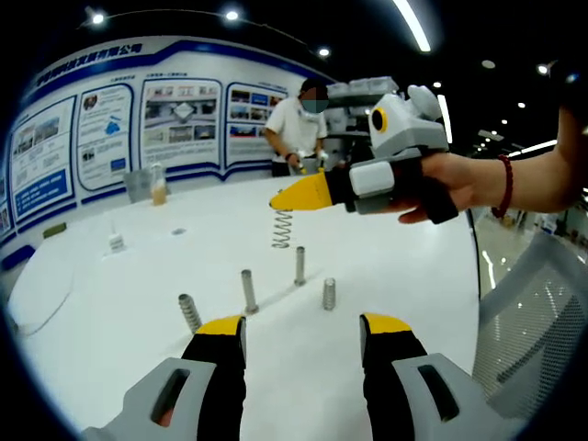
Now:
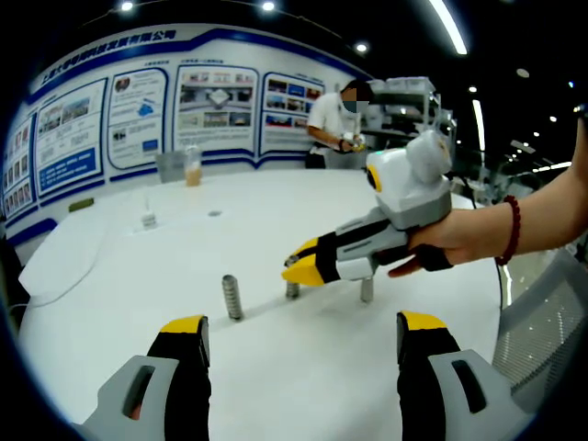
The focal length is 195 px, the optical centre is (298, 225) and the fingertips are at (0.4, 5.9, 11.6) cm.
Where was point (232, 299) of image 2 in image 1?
[191, 317]
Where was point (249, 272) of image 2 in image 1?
[213, 287]
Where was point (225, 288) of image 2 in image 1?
[183, 308]
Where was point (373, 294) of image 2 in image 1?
[335, 300]
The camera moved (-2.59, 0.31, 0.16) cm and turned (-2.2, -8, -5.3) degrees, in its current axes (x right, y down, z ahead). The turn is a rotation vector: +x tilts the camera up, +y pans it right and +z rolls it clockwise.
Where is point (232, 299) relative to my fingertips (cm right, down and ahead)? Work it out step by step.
Same point in image 1: (191, 317)
Lens distortion: too large to triangulate
Depth: about 17.5 cm
Right of the camera: about -6.5 cm
Down from the camera: about 7.3 cm
Offset = (right, down, depth) - fingertips = (-6.5, 7.3, 17.5) - (0.4, 5.9, 11.6) = (-6.9, 1.4, 5.9) cm
Is that point where the fingertips would close? no
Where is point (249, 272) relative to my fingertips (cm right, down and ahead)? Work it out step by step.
Same point in image 1: (213, 287)
Lens distortion: too large to triangulate
Depth: about 27.0 cm
Right of the camera: about -7.1 cm
Down from the camera: about 6.8 cm
Offset = (right, down, depth) - fingertips = (-7.1, 6.8, 27.0) - (0.4, 5.9, 11.6) = (-7.5, 0.9, 15.4) cm
Is that point where the fingertips would close? no
